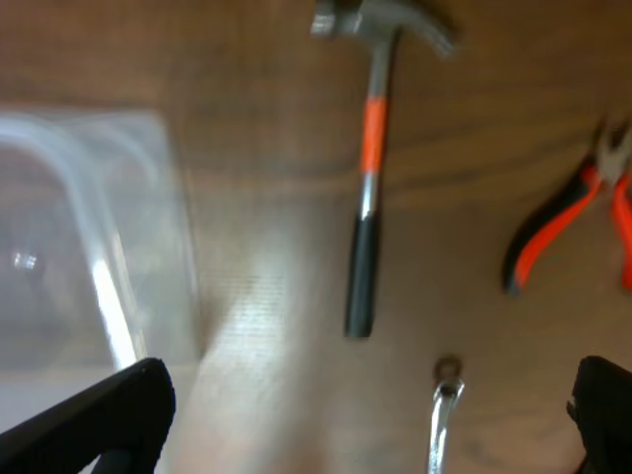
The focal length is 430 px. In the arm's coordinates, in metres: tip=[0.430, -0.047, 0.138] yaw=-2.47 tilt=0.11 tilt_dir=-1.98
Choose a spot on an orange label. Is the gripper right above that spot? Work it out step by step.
Orange label: at (375, 104)
Where the gripper would land: (339, 199)
Gap right in the image: about 0.018 m
Gap up in the image: about 0.051 m
Image right, in the arm's axes = (cos(yaw), sin(yaw)) = (cos(-2.47), sin(-2.47)) = (-0.783, -0.622)
Image up, in the arm's axes = (-sin(yaw), cos(yaw)) = (0.622, -0.783)
Move = gap right * image right + gap up * image up = 0.018 * (-0.783, -0.622) + 0.051 * (0.622, -0.783) = (0.018, -0.051) m
Goal = tip + move = (0.430, -0.047) + (0.018, -0.051) = (0.448, -0.098) m
Distance to move = sqrt(0.018^2 + (-0.051)^2) = 0.054 m
Lined up (within 0.02 m)? 0.054 >= 0.02, so no
